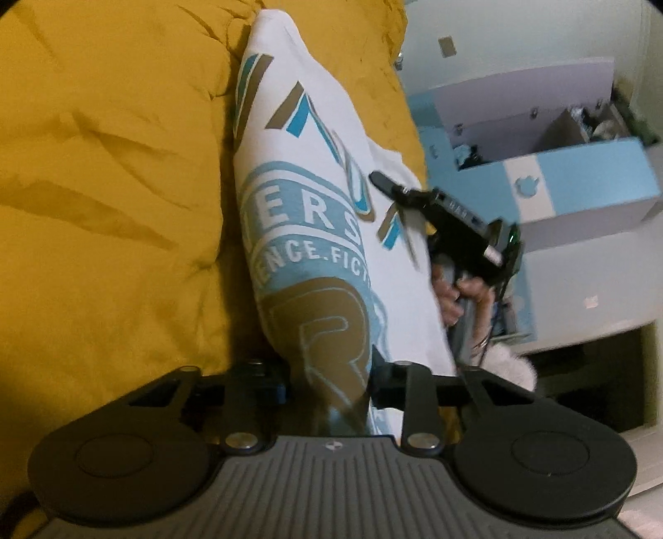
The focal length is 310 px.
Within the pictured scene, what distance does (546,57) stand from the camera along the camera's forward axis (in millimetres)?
1470

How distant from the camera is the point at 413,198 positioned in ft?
1.346

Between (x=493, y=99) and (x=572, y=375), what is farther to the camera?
(x=572, y=375)

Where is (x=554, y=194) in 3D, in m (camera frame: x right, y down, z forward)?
(1.229, -0.485, 1.401)

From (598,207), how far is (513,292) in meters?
0.814

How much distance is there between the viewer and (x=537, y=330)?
1822 millimetres

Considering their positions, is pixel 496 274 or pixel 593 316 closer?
pixel 496 274

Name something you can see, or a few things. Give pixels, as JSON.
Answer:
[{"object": "yellow quilt", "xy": [107, 199]}, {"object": "white shirt", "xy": [315, 232]}]

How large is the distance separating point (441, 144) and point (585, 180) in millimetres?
981

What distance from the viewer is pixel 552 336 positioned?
5.855ft

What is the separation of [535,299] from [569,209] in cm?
71.3

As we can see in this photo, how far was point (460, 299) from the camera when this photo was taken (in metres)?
0.462

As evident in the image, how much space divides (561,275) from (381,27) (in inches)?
75.30

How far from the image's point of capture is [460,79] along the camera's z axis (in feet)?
6.242

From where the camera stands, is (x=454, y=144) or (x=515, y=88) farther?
(x=454, y=144)

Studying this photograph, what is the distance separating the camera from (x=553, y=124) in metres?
1.626

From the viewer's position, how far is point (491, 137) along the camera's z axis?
190.5cm

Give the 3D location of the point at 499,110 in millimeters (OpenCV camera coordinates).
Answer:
(1088, -1138, 1665)
